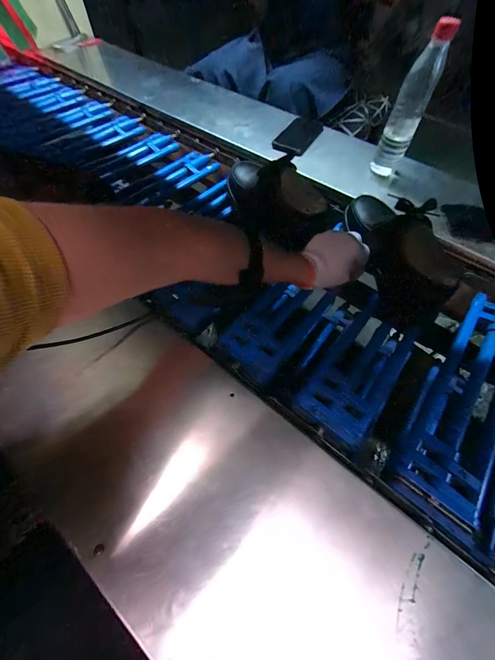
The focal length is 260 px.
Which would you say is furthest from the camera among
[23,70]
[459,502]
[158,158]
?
[23,70]

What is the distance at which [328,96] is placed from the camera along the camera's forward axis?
772 mm

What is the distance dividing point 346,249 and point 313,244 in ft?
0.177

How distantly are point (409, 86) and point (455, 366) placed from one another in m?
0.500

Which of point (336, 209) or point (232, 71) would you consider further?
point (232, 71)

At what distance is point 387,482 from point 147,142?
33.93 inches

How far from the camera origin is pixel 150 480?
1.658 ft

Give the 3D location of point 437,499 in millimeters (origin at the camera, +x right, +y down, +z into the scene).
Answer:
(216, 193, 301)

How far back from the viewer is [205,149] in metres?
0.674

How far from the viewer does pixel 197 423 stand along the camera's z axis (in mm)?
564

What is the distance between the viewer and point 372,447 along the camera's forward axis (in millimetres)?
333

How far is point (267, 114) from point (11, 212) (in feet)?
2.578

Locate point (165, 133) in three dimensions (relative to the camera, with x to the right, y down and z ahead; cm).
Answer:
(-21.9, -52.3, 70.5)

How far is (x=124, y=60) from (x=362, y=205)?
1048 millimetres

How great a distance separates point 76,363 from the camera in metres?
0.347

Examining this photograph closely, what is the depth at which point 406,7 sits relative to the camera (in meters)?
0.862

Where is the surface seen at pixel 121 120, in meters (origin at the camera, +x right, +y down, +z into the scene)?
(-0.354, -0.586, 0.742)

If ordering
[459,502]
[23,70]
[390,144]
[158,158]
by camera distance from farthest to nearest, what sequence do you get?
[23,70], [158,158], [390,144], [459,502]

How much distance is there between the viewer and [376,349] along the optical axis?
409mm

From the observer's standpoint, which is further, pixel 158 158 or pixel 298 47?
pixel 298 47

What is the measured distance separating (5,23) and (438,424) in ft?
5.040

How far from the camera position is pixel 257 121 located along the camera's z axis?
700 mm

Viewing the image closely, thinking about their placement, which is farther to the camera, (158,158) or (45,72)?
(45,72)
